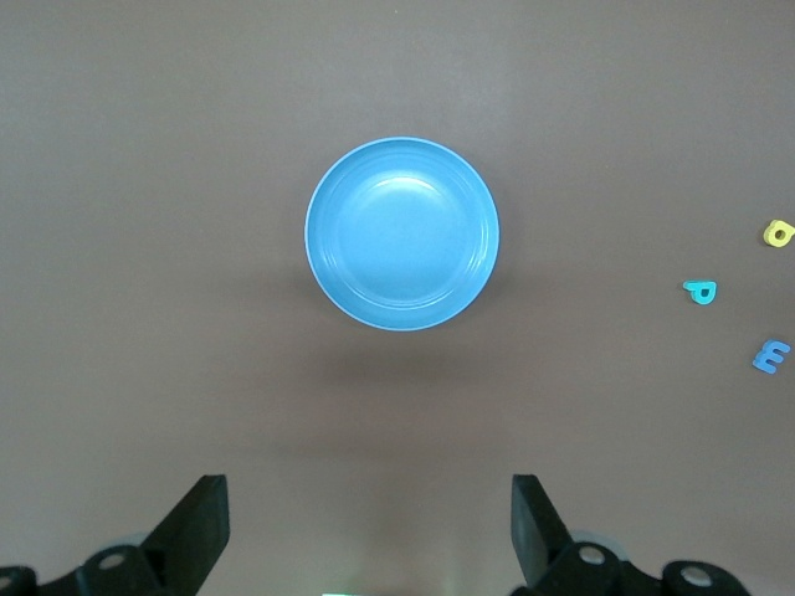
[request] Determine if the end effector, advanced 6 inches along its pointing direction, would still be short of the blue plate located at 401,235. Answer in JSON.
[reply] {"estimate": true}
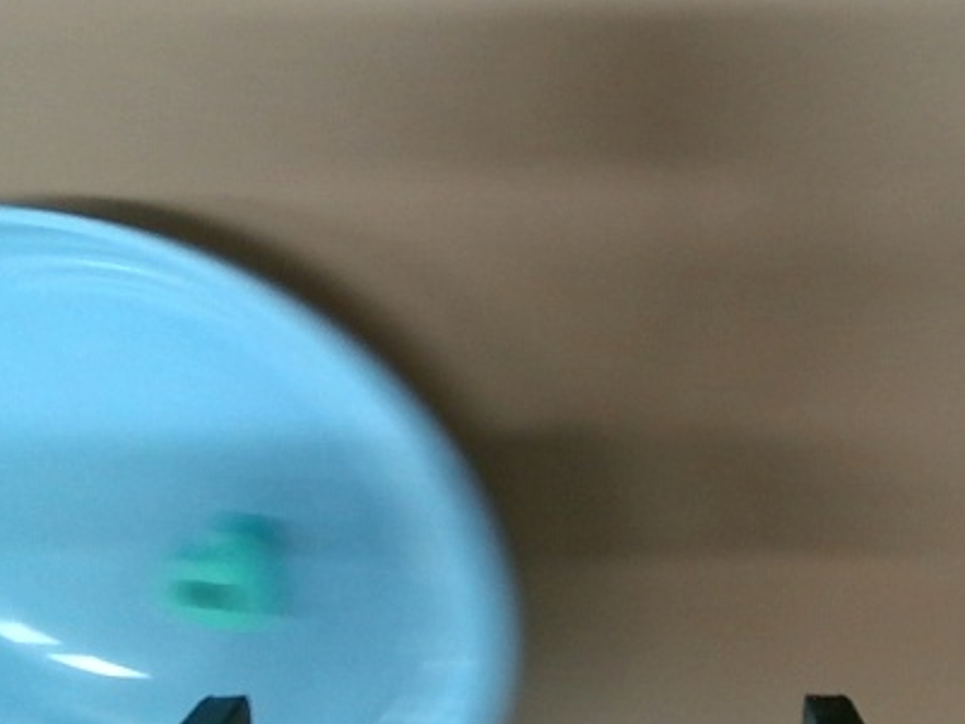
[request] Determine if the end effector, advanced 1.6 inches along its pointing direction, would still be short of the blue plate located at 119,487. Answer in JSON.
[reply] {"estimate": true}
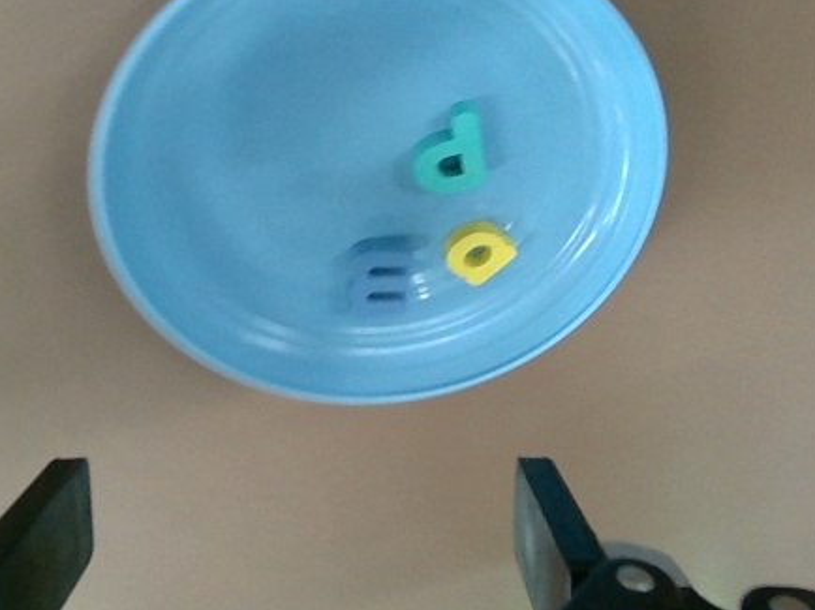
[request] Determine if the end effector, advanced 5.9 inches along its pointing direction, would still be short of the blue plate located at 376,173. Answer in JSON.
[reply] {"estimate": false}
